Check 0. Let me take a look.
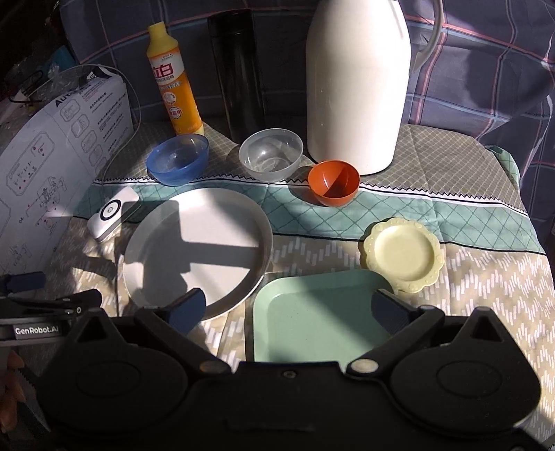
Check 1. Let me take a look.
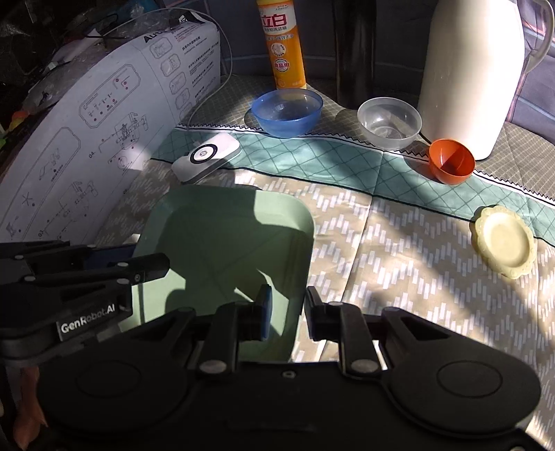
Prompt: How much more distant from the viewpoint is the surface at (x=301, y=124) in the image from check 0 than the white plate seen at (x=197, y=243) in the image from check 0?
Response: 15.1cm

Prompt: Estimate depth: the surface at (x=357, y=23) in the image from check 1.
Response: 27.3cm

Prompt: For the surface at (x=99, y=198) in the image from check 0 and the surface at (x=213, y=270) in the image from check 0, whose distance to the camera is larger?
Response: the surface at (x=99, y=198) in the image from check 0

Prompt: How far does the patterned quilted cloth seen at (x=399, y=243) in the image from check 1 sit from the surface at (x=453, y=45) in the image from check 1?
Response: 25.8cm

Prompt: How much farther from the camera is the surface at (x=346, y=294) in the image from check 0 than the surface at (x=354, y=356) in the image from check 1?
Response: 19.7cm

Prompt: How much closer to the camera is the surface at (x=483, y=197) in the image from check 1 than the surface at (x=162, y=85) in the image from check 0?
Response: 8.1cm

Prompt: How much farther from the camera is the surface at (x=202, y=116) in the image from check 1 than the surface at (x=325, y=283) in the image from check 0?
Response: 18.0cm

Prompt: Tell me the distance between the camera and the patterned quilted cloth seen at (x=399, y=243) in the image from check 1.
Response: 25.4cm

